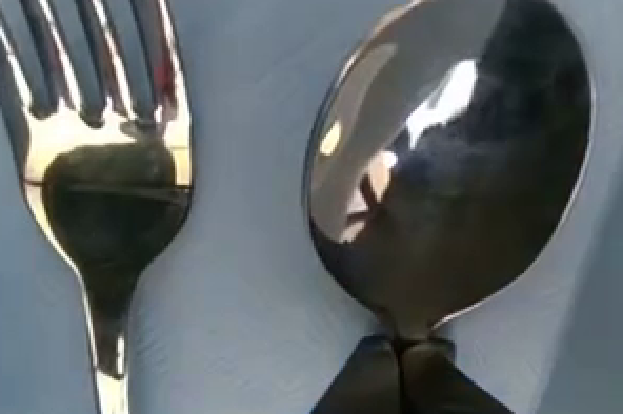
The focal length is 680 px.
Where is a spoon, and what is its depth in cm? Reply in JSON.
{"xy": [453, 125], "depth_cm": 10.0}
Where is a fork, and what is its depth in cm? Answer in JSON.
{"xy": [97, 146], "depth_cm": 10.5}
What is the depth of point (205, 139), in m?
0.110
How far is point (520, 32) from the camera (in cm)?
9.6
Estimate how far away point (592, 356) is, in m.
0.120
